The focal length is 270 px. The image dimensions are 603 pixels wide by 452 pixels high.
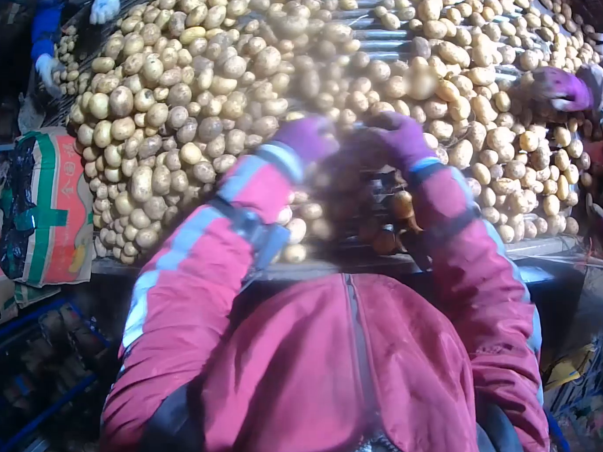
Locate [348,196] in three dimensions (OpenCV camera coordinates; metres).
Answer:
(0.087, -0.055, 0.499)

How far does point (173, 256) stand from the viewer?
28.8cm

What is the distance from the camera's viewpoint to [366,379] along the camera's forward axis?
159 mm

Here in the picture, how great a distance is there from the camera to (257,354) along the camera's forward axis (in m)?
0.205

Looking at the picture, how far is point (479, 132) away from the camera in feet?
1.395

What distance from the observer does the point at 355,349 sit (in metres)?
0.191

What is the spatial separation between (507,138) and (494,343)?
43.0cm

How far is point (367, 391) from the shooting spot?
150 mm

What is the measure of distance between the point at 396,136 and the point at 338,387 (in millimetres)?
346

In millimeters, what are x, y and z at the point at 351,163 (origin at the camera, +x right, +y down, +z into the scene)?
(91, -114, 483)

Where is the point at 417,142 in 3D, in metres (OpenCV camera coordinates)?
(0.177, -0.129, 0.376)

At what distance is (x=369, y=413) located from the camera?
0.133 m

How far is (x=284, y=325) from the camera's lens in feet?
0.779

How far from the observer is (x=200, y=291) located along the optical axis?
290 millimetres
